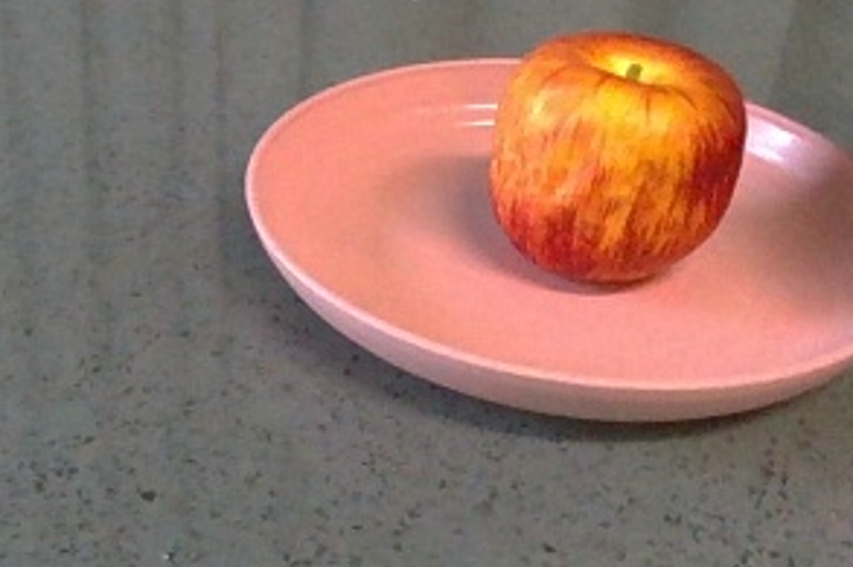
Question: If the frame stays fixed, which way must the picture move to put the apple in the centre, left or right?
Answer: Left.

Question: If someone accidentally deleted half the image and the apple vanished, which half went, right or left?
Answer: Right.

